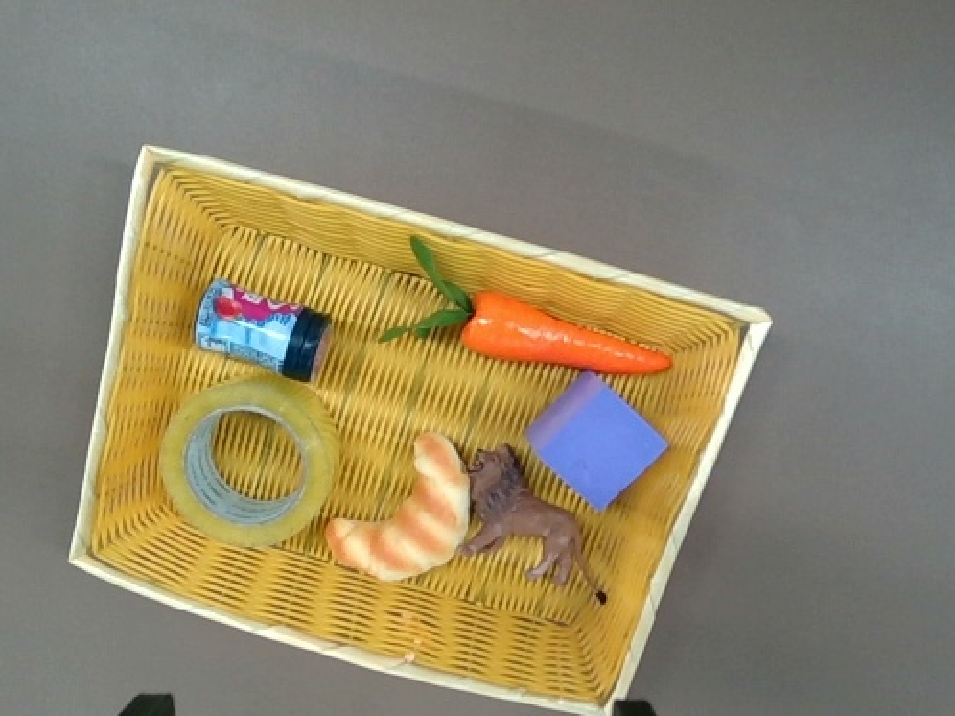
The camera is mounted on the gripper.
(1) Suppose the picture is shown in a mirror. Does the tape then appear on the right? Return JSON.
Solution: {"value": "yes"}
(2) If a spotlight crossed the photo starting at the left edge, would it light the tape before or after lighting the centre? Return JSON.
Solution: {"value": "before"}
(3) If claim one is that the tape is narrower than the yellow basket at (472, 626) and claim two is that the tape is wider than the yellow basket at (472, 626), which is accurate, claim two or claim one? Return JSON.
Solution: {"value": "claim one"}
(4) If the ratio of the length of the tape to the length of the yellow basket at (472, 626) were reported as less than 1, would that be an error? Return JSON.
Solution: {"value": "no"}
